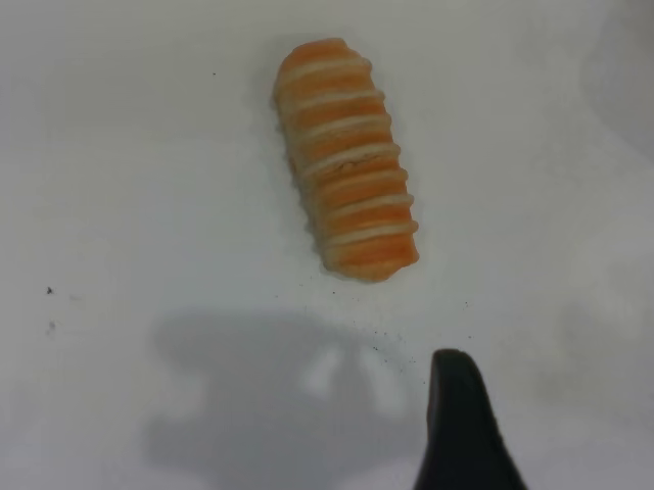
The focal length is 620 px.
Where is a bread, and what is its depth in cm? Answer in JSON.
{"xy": [343, 153], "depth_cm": 32.5}
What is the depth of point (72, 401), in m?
0.331
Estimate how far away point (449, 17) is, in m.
0.402
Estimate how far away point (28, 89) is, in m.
0.355
